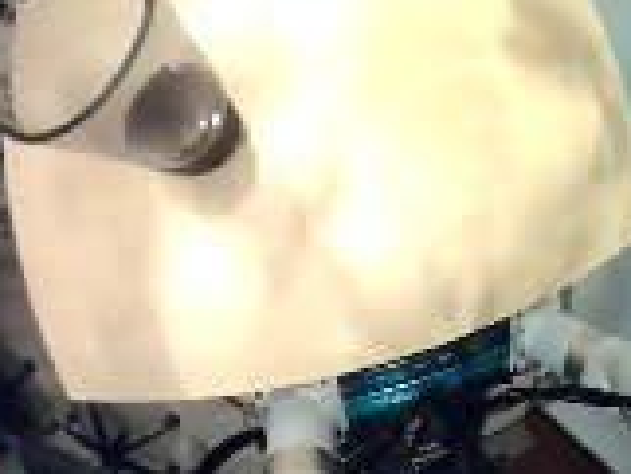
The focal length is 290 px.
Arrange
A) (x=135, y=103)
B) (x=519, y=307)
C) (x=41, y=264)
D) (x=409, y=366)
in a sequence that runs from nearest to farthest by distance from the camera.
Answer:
(x=135, y=103), (x=41, y=264), (x=519, y=307), (x=409, y=366)

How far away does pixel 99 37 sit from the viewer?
14.2cm

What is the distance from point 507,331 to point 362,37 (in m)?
0.539

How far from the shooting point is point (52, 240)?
1.084 ft

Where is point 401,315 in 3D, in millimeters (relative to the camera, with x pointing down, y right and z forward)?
(110, 120, 400)

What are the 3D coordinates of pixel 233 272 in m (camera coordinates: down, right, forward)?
(0.047, -0.104, 0.366)

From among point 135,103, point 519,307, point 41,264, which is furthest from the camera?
point 519,307

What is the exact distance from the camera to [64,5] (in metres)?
0.106

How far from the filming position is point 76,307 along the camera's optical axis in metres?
0.348

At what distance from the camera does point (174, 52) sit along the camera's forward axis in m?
0.127

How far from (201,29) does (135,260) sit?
0.330 metres

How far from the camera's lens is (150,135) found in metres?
0.162

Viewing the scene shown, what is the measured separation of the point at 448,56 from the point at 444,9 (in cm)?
8.4

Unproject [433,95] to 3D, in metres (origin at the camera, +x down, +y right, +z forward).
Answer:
(-0.190, 0.166, 0.364)

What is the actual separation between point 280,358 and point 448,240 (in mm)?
281

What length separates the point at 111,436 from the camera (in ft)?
3.880

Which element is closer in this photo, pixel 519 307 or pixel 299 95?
pixel 299 95

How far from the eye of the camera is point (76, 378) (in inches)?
14.29

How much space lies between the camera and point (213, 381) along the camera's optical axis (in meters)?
0.386

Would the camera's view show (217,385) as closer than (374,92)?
No

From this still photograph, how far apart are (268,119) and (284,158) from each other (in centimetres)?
5.4

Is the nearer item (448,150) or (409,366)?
(448,150)

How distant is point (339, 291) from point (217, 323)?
0.166m
